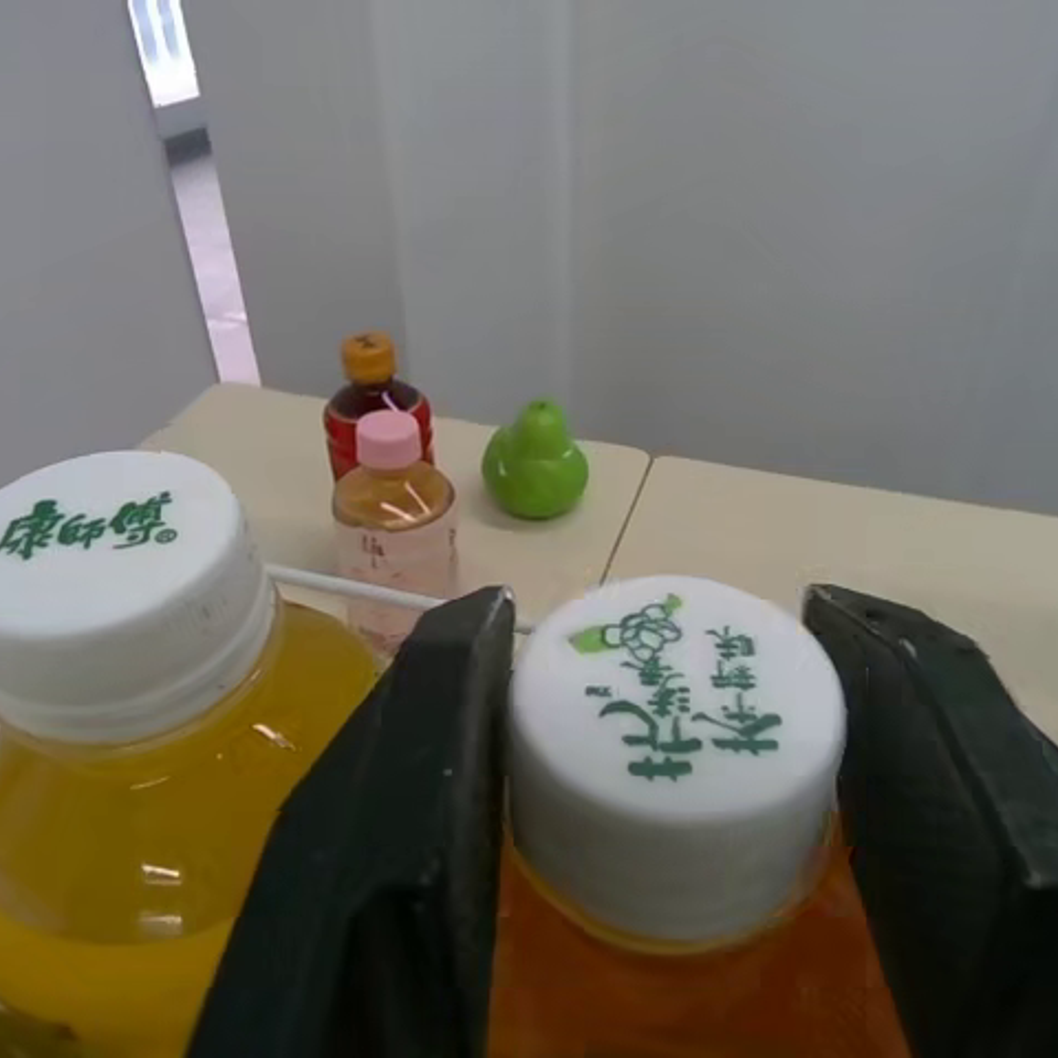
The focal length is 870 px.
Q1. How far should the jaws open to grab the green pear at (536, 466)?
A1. 6.9 centimetres

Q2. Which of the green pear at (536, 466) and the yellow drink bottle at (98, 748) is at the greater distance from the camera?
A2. the green pear

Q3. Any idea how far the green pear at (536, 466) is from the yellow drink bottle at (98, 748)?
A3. 47.5 centimetres

